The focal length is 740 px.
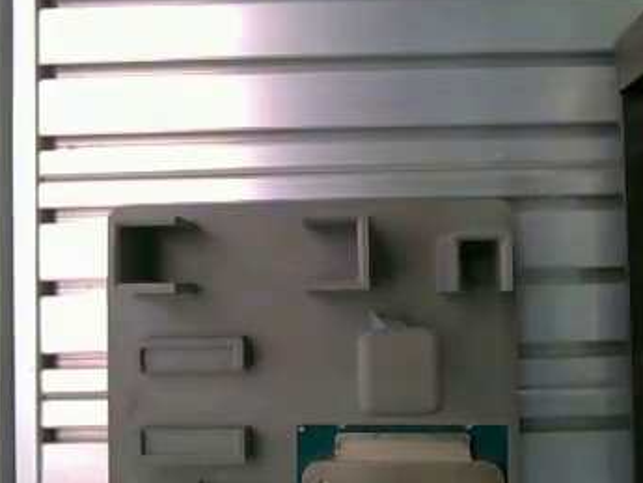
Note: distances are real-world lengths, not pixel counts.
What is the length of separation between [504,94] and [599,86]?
52 mm

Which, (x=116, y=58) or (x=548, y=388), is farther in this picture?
(x=116, y=58)

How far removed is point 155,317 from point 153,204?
6.1 cm

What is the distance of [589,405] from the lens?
38.9 cm

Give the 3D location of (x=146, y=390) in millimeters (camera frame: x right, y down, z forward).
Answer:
(-93, 79, 396)

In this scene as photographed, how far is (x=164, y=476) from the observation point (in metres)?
0.393

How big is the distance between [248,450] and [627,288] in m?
0.216

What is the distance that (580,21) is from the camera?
401 millimetres

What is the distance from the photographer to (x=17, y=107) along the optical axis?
417mm

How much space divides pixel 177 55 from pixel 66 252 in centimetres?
12.5

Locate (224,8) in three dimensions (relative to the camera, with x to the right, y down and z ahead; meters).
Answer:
(-0.053, -0.129, 0.414)

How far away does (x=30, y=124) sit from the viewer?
1.365 feet

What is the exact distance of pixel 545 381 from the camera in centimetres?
39.2

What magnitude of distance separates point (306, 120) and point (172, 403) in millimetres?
168

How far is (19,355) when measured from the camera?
0.409m

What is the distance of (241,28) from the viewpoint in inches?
16.25

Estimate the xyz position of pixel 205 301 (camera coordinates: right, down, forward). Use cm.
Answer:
(-6.1, 3.2, 39.9)

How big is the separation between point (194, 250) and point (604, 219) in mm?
222

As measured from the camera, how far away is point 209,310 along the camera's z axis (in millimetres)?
398
